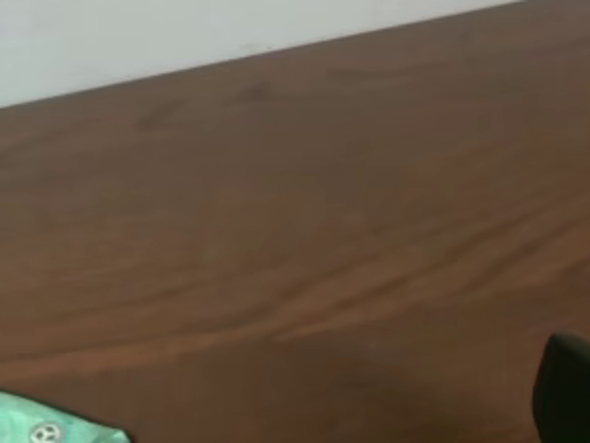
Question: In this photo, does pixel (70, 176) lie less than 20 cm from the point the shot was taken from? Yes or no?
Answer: no

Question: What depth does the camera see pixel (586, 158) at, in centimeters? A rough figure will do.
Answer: Depth: 41 cm.

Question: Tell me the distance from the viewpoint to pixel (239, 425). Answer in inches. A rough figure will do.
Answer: About 11 in from the camera.

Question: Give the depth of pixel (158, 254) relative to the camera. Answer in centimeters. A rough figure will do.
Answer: It's roughly 37 cm from the lens.

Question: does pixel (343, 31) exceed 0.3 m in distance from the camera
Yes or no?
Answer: yes

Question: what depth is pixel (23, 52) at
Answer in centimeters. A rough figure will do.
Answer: 52 cm.

